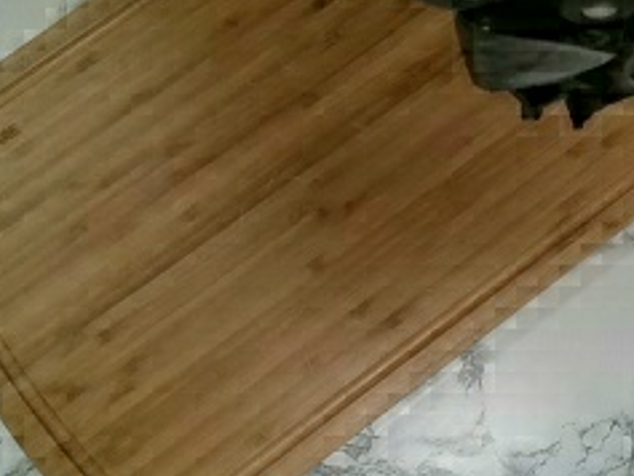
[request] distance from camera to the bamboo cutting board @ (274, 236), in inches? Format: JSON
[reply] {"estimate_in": 18.4}
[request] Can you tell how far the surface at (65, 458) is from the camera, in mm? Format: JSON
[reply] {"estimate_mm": 460}
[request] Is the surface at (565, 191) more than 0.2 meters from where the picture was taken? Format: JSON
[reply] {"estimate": true}
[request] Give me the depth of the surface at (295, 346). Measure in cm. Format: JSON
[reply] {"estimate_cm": 45.5}
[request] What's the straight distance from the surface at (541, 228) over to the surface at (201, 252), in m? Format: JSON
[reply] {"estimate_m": 0.191}
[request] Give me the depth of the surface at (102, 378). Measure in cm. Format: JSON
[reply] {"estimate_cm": 46.4}
